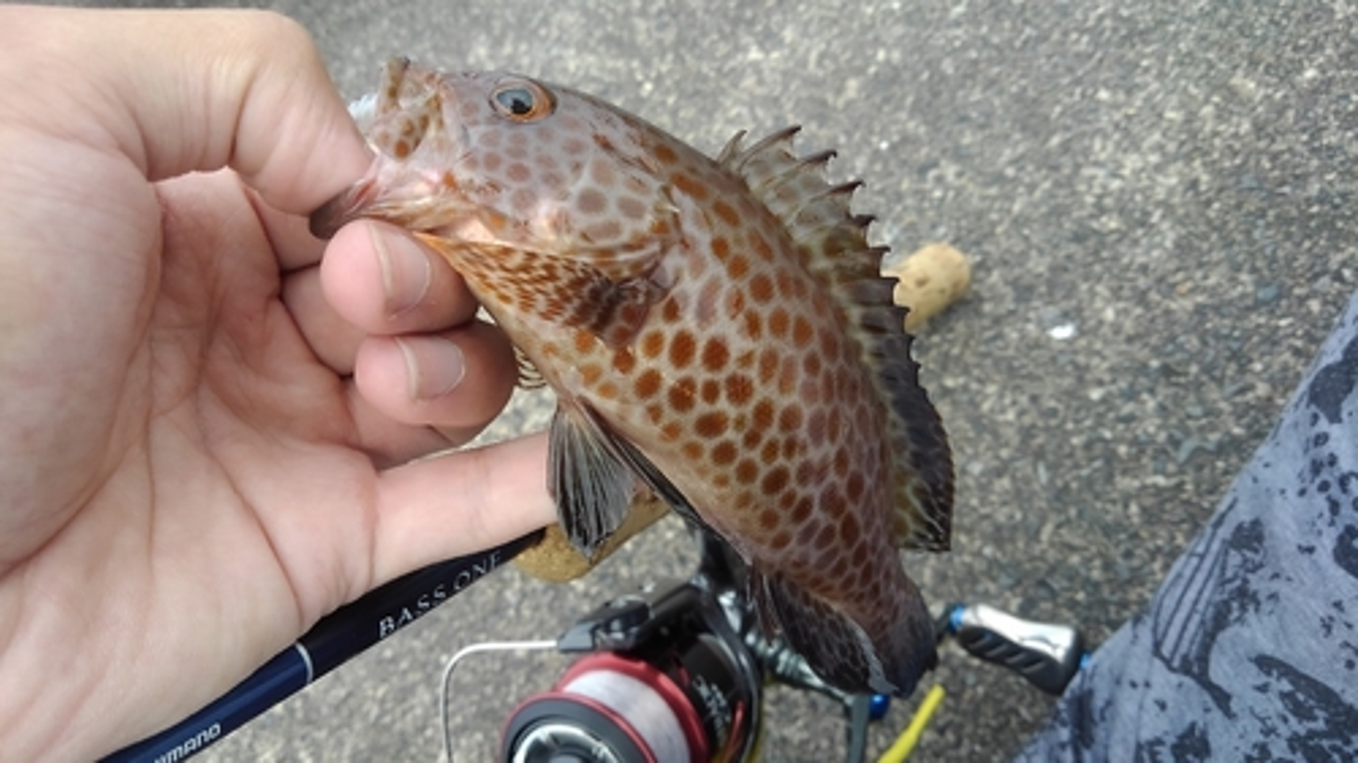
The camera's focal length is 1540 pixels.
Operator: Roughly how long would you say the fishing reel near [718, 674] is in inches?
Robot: 5.3 inches.
